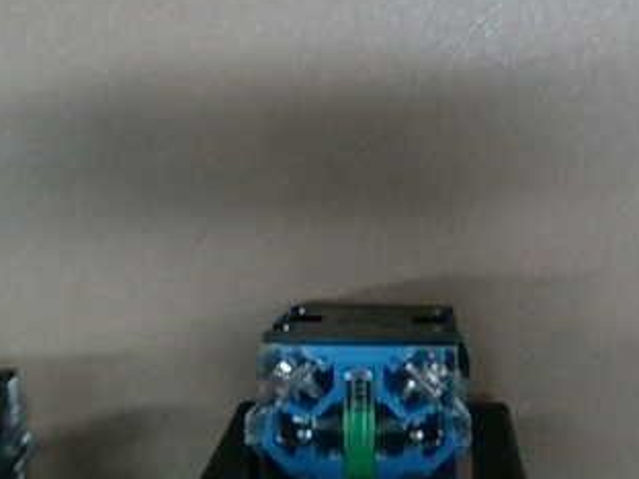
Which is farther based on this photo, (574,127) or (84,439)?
(84,439)

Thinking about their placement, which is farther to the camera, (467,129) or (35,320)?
(35,320)

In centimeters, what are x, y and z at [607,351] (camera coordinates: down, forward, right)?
(2.3, 15.9, 5.9)

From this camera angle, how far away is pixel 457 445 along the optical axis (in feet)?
0.437

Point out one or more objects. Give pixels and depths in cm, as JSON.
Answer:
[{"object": "green button", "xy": [357, 428], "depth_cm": 13.5}]

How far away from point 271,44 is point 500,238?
5.9cm

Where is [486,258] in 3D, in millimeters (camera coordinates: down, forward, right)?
(4, 158, 34)

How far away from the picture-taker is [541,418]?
16.4 centimetres

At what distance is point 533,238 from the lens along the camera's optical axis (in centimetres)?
15.5

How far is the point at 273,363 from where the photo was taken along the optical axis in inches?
5.49

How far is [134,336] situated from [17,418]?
0.030 m

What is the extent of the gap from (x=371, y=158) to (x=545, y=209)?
0.118 feet

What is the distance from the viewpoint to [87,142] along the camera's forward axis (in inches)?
6.42

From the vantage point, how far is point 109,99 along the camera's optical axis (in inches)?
6.31

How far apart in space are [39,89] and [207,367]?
0.214 ft

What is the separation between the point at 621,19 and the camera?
0.469 ft

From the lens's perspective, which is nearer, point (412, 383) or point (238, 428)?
point (412, 383)

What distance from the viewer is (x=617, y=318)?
0.515 ft
